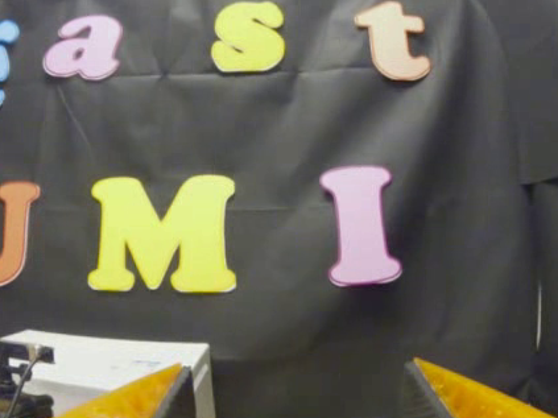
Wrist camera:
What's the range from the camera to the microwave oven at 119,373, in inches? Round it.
Roughly 21 inches.
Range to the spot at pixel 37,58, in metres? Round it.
Approximately 0.99 metres.
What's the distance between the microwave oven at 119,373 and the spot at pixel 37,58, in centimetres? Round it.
My estimate is 97 centimetres.
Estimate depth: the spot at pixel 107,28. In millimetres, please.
It's 1020 millimetres away.
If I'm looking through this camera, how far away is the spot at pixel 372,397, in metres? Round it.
Somewhere near 0.87 metres.
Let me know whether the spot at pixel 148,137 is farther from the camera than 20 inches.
Yes
